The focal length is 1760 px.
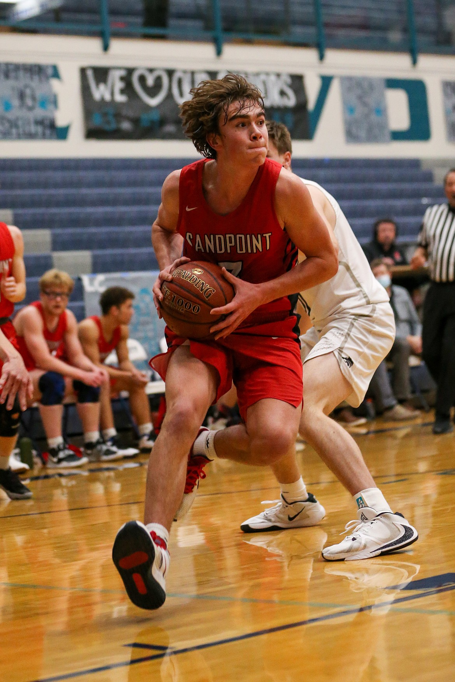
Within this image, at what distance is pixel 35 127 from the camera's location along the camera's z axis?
69.9 feet

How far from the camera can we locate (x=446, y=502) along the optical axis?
7734 millimetres

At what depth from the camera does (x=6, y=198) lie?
19875 mm

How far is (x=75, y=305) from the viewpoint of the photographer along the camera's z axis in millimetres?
17484

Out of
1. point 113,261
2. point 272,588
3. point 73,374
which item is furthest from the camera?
point 113,261

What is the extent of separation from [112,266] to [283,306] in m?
13.0

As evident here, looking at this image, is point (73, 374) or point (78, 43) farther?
point (78, 43)

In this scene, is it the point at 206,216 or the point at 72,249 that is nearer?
the point at 206,216

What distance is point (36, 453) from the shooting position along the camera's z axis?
14.0m

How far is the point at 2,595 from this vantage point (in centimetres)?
575

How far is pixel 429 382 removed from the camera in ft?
61.5

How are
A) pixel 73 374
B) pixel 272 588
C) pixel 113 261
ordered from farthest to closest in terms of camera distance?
pixel 113 261
pixel 73 374
pixel 272 588

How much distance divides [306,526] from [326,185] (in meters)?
17.0

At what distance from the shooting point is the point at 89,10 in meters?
24.1

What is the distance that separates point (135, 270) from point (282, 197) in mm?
13478

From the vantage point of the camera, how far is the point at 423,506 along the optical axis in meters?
7.62

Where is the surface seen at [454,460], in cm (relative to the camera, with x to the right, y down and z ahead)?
(133, 71, 1036)

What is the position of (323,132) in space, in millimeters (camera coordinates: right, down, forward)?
(1389, -3022, 25531)

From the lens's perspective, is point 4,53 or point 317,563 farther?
point 4,53

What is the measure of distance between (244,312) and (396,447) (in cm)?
681

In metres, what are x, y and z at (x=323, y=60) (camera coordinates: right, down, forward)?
(1.41, -4.12, 25.89)

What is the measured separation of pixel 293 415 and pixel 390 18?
23.3 meters

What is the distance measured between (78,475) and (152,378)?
360 cm
